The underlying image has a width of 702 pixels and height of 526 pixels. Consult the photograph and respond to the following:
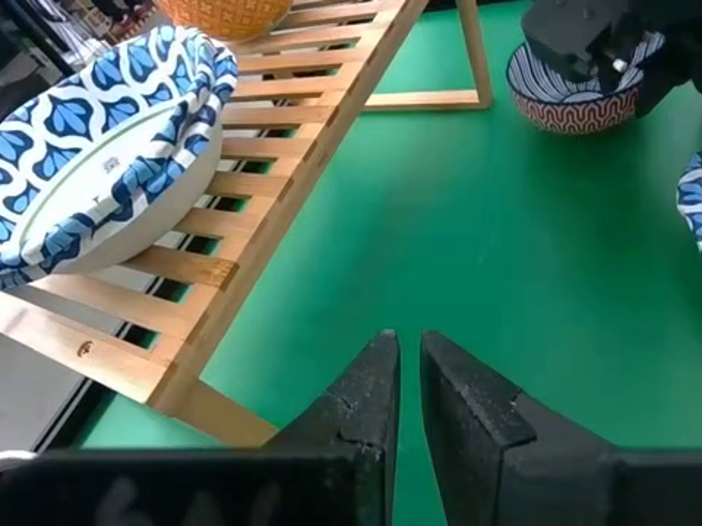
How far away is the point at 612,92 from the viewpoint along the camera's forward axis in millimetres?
340

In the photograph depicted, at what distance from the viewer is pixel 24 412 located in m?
1.775

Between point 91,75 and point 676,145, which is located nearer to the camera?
point 91,75

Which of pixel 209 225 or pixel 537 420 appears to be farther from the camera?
pixel 209 225

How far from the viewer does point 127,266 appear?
24.4 centimetres

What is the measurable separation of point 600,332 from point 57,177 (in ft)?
1.218

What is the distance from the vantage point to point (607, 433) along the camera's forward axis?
27.9 cm

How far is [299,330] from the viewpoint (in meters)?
0.410

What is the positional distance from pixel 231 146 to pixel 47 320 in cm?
13.3

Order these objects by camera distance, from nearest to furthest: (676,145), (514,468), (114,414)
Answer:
(514,468) → (676,145) → (114,414)

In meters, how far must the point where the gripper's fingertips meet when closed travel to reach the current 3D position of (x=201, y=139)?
0.149

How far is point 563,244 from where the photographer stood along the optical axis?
1.167 feet

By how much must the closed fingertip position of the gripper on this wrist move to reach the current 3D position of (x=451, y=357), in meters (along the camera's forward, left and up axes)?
(-0.021, -0.005, 0.003)

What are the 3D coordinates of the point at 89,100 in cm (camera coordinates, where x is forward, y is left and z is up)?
(31.5, 17.1, 10.7)

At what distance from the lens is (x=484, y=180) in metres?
0.420

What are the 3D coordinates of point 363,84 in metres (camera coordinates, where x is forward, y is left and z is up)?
(0.282, -0.008, 0.106)

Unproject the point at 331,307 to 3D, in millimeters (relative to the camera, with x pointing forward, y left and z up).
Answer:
(410, 17, -39)

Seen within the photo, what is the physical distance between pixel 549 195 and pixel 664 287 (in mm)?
115

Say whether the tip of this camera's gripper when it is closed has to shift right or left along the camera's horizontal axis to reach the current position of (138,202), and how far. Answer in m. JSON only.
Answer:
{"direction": "left", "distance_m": 0.098}

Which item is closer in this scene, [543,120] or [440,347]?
[440,347]

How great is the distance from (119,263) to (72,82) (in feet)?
0.488

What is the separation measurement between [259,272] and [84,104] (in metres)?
0.191

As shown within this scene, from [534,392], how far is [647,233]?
0.145 meters

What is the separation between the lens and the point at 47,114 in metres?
0.310

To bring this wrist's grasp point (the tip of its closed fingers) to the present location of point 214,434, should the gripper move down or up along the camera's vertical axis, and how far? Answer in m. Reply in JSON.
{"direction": "down", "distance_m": 0.062}

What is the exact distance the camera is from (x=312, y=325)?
40.8cm

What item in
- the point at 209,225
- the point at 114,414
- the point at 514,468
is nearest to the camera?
the point at 514,468
